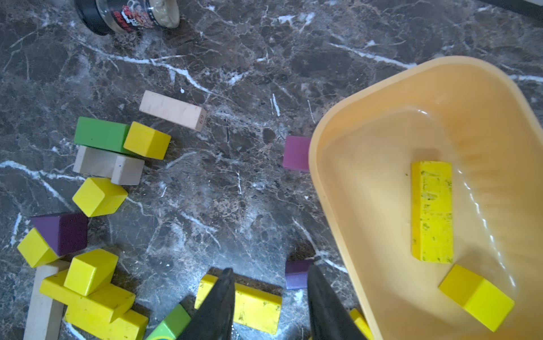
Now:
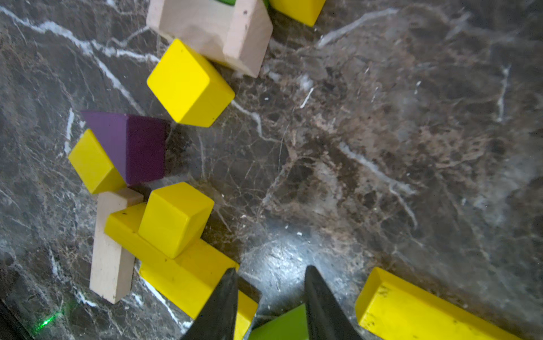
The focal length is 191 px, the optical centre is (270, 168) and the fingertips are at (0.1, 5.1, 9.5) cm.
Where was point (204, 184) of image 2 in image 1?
[112, 247]
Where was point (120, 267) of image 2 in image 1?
[50, 319]
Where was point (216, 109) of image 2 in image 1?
[116, 203]
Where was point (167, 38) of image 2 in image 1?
[86, 173]
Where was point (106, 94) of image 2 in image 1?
[48, 201]
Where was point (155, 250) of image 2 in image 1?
[74, 293]
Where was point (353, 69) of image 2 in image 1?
[182, 177]
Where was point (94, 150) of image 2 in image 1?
[36, 239]
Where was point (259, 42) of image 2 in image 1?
[135, 170]
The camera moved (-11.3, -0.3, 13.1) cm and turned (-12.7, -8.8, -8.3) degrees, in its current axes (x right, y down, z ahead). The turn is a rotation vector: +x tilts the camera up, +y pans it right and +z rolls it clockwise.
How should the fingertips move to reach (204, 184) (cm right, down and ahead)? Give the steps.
In image 1: (112, 247)
Lens distortion: small
Corrected for the turn = (112, 247) rotated by (12.7, 8.8, 8.3) degrees = (157, 178)
Parallax in x = 157 - 204 = -47 px
Pixels from centre = 157 - 270 = -113 px
Depth = (focal length * move right - pixels from centre * move ahead) / parallax = (191 * (-11.3) - (-113) * 13.1) / (-47) = (-2158.3 - (-1480.3)) / (-47) = -678 / (-47) = 14.4 cm
Right of the camera = (x - centre x) * depth / focal length = (204 - 270) * 14.4 / 191 = -5.0 cm
Down from the camera = (y - centre y) * depth / focal length = (184 - 168) * 14.4 / 191 = 1.2 cm
Offset = (right, down, depth) - fingertips = (-5.0, 1.2, 14.4) - (0.1, 5.1, 9.5) = (-5.1, -3.9, 4.9) cm
Between the fingers? no
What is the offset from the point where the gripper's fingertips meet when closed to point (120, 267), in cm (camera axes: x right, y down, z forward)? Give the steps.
In image 1: (50, 319)
Lens distortion: small, but non-square pixels can throw off triangulation
Depth ~ 15.4 cm
Right of the camera ~ -12.1 cm
Down from the camera ~ 7.5 cm
Offset = (right, down, depth) - fingertips = (-12.1, 7.5, 15.4) - (0.1, 5.1, 9.5) = (-12.2, 2.4, 5.9) cm
Between the fingers? no
